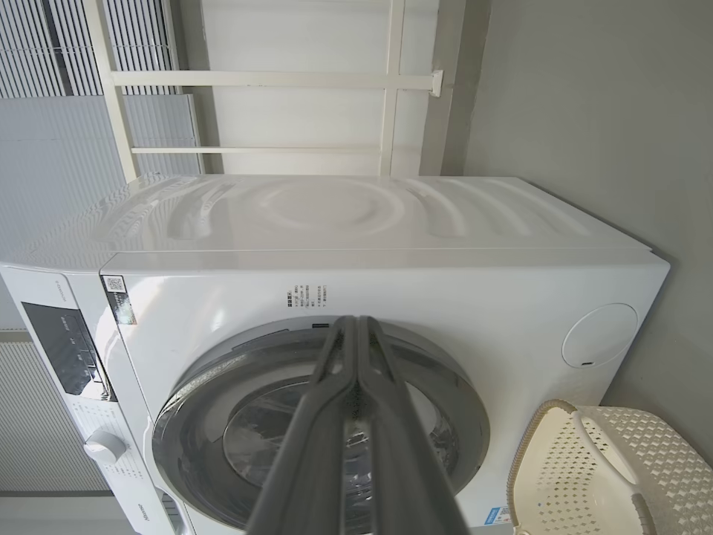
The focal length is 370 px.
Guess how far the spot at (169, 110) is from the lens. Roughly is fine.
Its depth is about 42 inches.
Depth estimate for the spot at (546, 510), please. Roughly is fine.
22 inches from the camera.
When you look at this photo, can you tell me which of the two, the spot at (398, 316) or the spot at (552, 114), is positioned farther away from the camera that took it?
It's the spot at (552, 114).
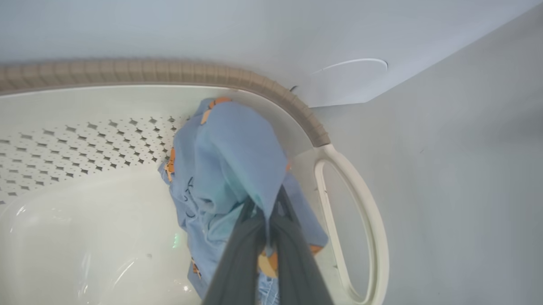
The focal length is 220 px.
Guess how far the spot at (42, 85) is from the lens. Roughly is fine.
Its depth is about 4 inches.
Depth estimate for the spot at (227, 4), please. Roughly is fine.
3 inches from the camera.
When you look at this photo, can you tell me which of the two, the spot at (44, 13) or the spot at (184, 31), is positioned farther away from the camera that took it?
It's the spot at (184, 31).
